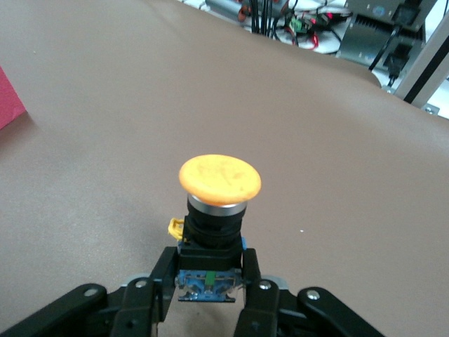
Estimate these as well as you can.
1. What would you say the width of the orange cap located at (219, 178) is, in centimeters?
3.6
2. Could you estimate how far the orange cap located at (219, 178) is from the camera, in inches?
4.6
